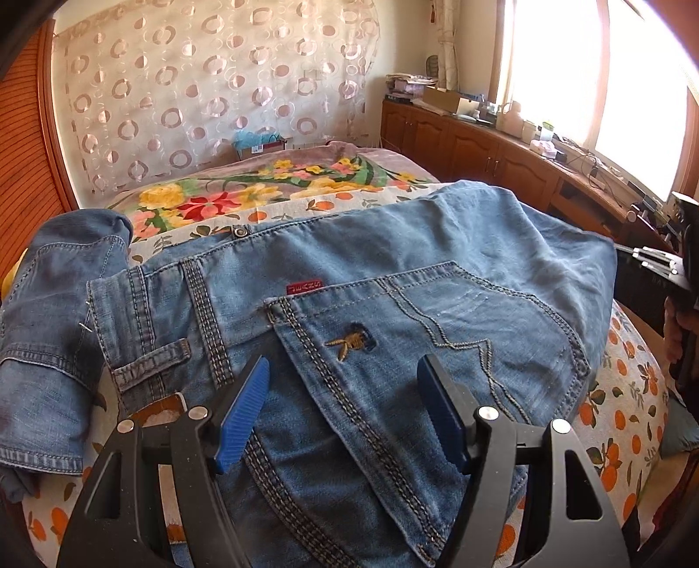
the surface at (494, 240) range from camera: 9 inches
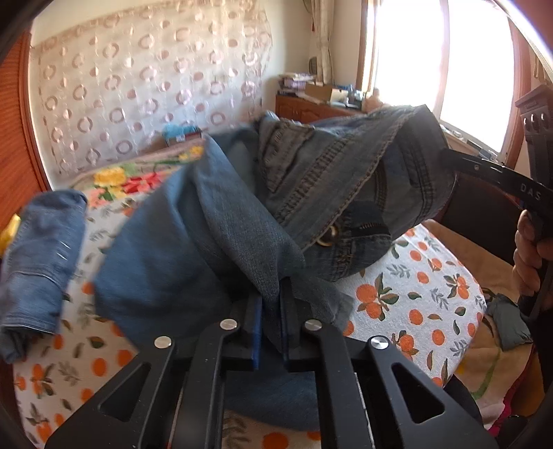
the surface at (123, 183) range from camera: 32 inches
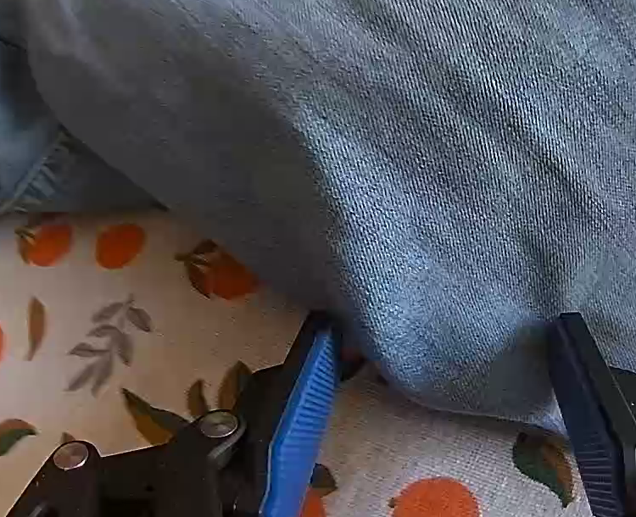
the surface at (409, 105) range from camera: 4 inches
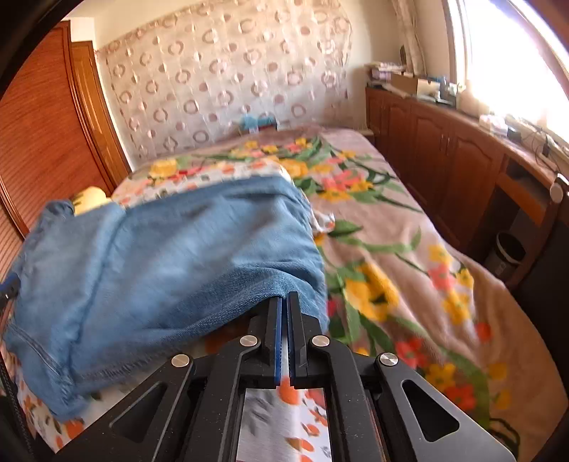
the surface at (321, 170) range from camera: 33 inches
